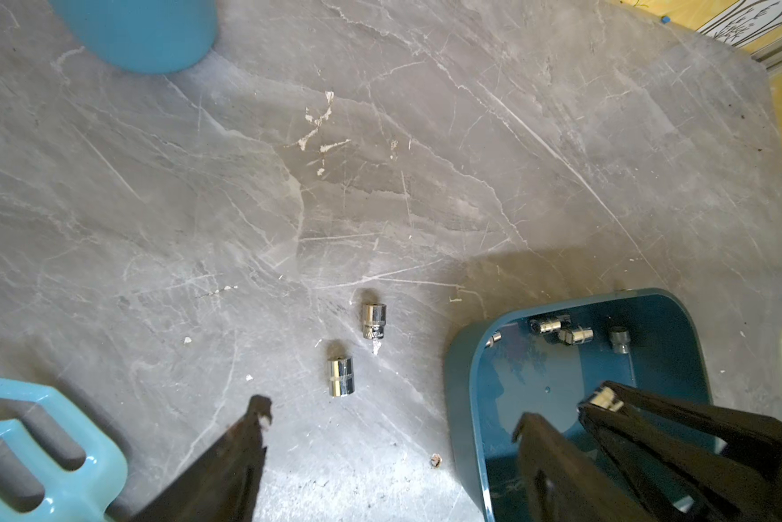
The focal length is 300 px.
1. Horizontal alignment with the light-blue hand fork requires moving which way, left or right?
left
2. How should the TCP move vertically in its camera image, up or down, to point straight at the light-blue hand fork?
down
